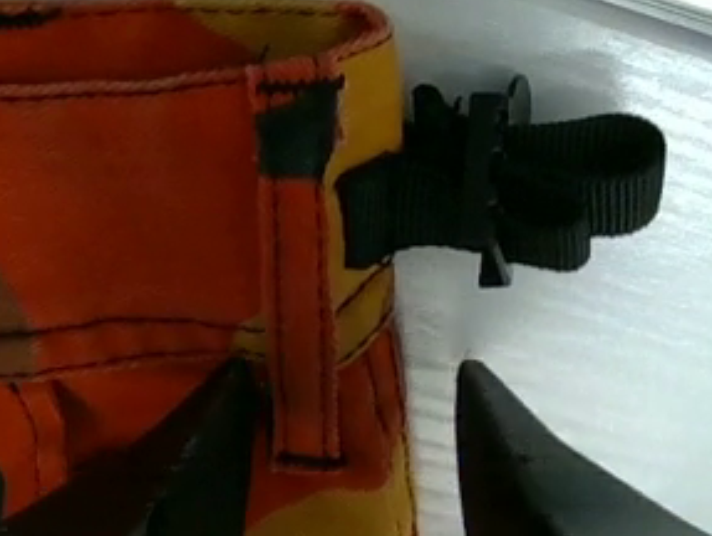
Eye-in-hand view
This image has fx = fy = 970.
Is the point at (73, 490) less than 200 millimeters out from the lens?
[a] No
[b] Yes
b
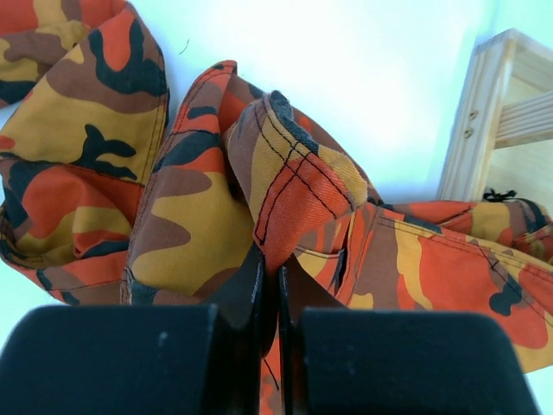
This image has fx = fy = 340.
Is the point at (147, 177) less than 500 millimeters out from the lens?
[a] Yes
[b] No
a
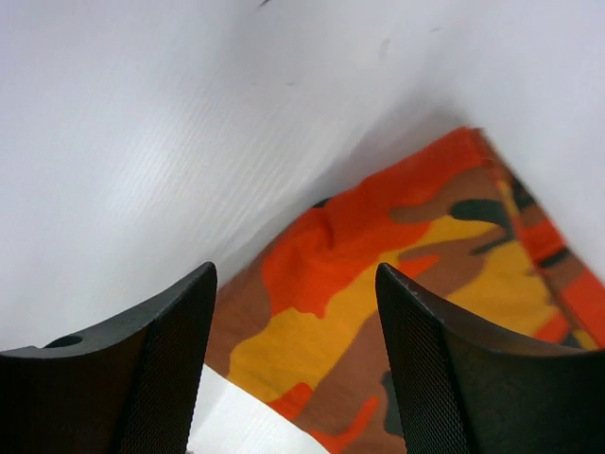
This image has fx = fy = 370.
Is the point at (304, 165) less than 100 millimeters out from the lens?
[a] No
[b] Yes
a
